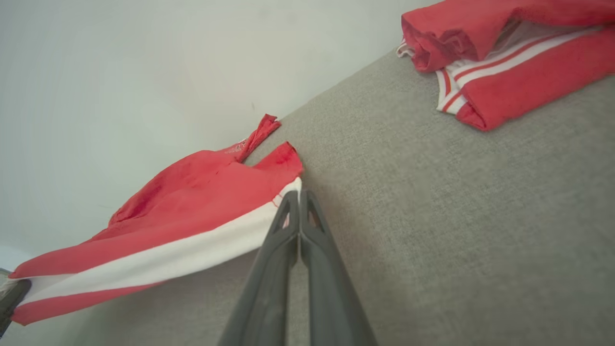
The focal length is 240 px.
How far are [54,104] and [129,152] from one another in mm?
172

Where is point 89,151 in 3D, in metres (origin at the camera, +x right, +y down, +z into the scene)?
(-0.541, -0.098, 0.560)

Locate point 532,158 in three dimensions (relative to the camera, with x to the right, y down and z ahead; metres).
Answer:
(0.117, -0.017, 0.119)

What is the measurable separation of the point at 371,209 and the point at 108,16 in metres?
0.562

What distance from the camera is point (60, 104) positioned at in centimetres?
48.4

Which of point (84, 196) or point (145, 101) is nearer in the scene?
point (145, 101)

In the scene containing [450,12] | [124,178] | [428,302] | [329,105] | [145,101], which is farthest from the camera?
[124,178]

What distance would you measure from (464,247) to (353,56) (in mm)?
450

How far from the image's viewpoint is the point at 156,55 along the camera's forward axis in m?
0.439

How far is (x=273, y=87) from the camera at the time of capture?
1.600 feet

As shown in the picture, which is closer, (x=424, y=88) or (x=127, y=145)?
(x=424, y=88)

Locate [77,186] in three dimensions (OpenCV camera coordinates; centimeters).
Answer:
(-63.7, -1.4, 62.3)

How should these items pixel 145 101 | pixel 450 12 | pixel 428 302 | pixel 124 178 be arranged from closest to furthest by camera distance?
pixel 428 302, pixel 450 12, pixel 145 101, pixel 124 178

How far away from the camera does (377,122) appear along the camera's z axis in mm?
205

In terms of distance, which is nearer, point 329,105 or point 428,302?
point 428,302

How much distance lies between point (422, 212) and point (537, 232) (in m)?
0.050

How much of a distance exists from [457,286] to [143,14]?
0.581m

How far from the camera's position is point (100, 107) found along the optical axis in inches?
19.51

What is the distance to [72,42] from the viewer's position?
0.413 metres

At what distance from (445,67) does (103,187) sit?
81.4 centimetres

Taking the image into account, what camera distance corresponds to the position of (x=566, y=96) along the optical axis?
129 mm

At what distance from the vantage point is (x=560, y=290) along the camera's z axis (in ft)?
0.281

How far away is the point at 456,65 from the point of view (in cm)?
18.2
